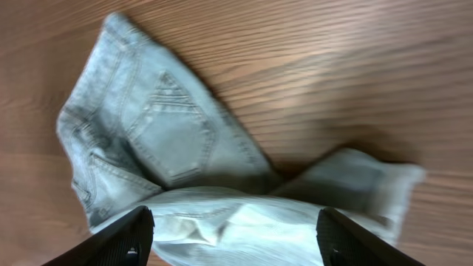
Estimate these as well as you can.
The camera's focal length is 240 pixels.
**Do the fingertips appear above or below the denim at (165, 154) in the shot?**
below

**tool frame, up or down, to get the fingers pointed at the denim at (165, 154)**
down

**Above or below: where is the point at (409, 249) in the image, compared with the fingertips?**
below

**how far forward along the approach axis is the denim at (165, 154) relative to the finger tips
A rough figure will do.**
24 centimeters

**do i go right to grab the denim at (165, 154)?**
no

